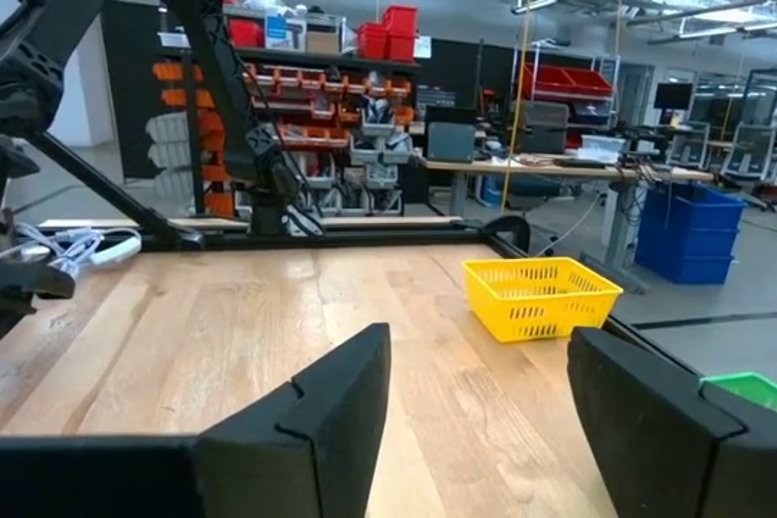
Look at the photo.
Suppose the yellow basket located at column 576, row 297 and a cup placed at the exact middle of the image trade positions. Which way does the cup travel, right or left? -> right
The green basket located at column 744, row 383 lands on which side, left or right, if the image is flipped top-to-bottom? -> right
